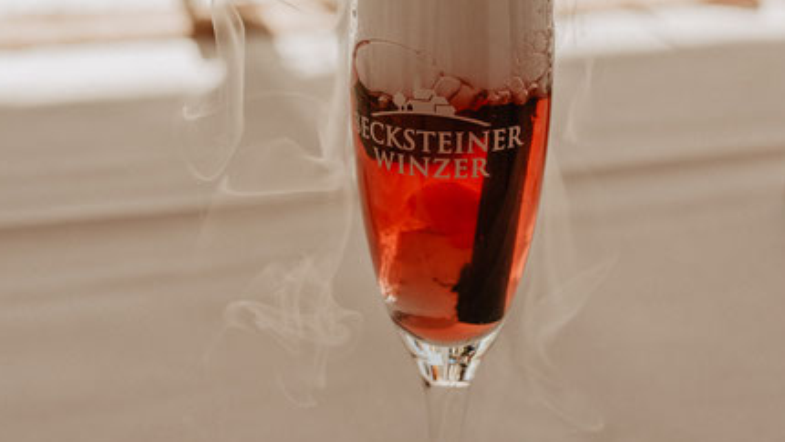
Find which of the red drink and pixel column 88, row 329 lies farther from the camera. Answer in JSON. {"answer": "pixel column 88, row 329"}
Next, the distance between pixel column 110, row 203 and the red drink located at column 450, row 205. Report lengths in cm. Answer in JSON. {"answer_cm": 29.9}
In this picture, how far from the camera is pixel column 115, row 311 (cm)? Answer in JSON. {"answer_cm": 72.4}
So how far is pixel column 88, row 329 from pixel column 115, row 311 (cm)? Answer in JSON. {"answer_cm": 1.7}
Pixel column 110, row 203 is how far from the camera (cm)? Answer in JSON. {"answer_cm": 82.6}
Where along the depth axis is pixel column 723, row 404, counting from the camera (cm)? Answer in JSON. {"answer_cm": 65.4}
